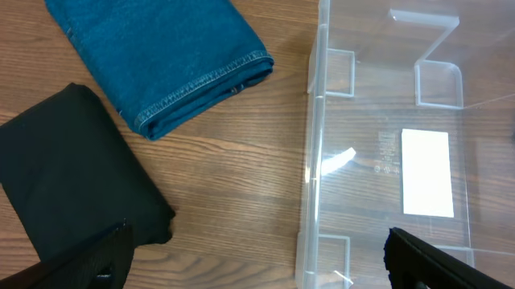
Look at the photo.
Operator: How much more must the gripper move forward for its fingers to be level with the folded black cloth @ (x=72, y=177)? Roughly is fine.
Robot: 19 cm.
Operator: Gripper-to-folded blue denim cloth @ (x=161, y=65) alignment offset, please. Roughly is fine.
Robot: 12 cm left and 2 cm up.
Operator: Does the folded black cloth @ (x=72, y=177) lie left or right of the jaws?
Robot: Left.
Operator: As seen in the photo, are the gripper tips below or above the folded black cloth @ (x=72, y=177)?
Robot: Below.
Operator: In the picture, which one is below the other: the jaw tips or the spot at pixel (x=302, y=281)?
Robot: The spot at pixel (x=302, y=281).
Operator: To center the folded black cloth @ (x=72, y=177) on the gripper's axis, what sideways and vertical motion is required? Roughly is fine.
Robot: 22 cm left and 10 cm down.
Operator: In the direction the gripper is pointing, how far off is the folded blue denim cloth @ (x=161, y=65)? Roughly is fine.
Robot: 27 cm.
